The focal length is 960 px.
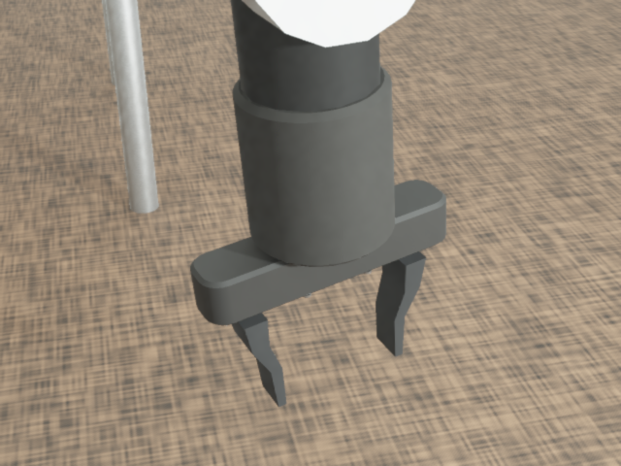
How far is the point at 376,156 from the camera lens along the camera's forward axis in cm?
41.5

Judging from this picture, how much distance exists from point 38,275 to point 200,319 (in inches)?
6.58

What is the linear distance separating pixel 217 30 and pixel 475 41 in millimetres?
395

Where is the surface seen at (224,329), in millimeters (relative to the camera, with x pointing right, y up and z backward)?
(-68, -76, -759)

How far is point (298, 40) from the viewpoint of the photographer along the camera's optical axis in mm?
377

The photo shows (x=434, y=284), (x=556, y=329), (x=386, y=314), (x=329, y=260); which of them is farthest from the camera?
(x=434, y=284)

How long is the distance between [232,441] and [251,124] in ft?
0.988

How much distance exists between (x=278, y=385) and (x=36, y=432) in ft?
0.806

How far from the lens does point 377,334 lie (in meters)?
0.531

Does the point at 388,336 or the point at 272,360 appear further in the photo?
the point at 388,336

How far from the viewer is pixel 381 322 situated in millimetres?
521

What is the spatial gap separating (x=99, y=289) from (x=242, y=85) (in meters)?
0.443

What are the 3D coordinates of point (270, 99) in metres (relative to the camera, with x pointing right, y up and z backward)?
(-0.017, 0.055, -0.397)

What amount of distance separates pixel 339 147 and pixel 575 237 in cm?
53.4

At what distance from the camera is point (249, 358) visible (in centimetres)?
72.4

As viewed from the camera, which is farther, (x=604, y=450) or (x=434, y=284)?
(x=434, y=284)

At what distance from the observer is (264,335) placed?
46.2 cm

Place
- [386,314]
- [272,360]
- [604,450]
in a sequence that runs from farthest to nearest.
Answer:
[604,450] > [386,314] > [272,360]

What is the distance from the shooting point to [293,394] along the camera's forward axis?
2.245 ft

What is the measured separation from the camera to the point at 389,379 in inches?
27.48

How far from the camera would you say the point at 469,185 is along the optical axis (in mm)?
980

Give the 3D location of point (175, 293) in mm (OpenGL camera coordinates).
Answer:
(-114, -51, -807)
